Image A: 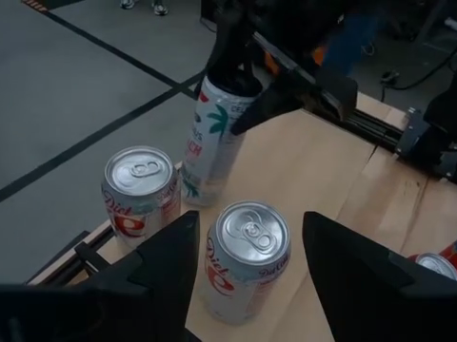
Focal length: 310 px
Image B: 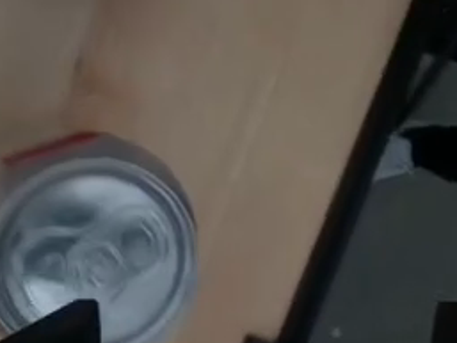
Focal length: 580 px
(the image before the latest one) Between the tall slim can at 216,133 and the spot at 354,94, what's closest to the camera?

spot at 354,94

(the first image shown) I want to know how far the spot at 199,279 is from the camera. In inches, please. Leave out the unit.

12.5

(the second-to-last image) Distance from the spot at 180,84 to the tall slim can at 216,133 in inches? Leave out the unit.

81.7

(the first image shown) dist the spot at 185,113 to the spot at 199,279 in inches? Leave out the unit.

71.3

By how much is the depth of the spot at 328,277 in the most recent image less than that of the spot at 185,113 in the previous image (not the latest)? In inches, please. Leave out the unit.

67.8

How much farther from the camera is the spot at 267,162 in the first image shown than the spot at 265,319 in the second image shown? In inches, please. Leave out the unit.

5.3

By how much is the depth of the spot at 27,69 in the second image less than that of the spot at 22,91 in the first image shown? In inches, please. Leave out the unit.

68.3

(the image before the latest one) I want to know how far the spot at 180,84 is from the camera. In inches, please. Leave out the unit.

88.5

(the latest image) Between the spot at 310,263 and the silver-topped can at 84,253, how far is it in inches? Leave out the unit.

7.6

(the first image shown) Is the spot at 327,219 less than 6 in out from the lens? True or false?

True

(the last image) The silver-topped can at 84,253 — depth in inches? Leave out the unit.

5.5

